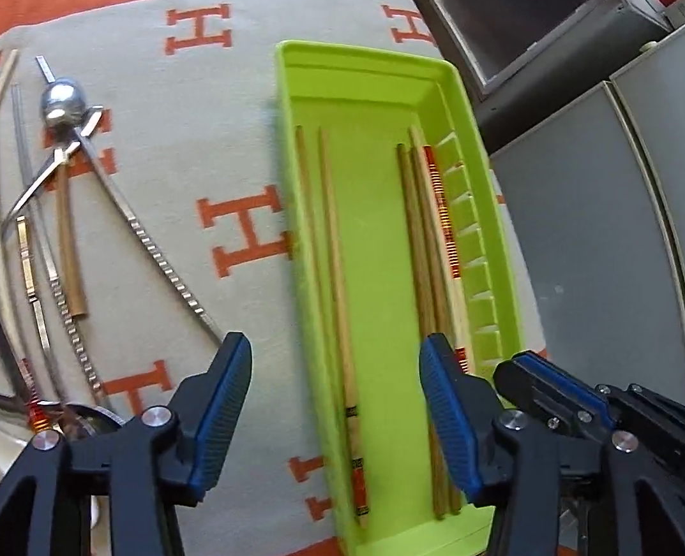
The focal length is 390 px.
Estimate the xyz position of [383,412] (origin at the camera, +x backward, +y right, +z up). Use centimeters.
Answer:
(-21.3, 2.4, -7.6)

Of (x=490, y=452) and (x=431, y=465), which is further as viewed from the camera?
(x=431, y=465)

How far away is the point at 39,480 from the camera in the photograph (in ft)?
0.175

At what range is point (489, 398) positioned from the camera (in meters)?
0.091

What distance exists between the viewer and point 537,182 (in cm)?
58.8

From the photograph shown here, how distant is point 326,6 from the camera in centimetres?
24.8

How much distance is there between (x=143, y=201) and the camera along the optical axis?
7.38 inches

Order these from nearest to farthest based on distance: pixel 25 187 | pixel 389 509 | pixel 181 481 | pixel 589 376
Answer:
pixel 181 481 < pixel 25 187 < pixel 389 509 < pixel 589 376

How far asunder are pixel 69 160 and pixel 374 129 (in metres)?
0.189

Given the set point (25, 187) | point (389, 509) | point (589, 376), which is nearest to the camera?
point (25, 187)

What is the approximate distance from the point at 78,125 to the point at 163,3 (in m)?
0.114

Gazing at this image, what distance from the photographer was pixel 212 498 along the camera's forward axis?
0.175m

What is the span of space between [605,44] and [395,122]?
438mm

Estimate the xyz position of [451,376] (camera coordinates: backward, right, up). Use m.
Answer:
(-0.100, 0.029, -0.027)

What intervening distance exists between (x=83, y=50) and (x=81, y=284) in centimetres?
15.5

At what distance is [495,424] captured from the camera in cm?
7.9

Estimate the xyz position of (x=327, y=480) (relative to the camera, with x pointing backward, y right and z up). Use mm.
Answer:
(-197, -7, -113)

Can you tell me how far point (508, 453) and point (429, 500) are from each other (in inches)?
6.78

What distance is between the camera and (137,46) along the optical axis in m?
0.195

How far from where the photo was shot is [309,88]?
0.218 meters

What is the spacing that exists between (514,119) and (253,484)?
27.12 inches

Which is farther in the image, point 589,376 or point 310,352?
point 589,376

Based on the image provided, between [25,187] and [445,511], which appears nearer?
[25,187]
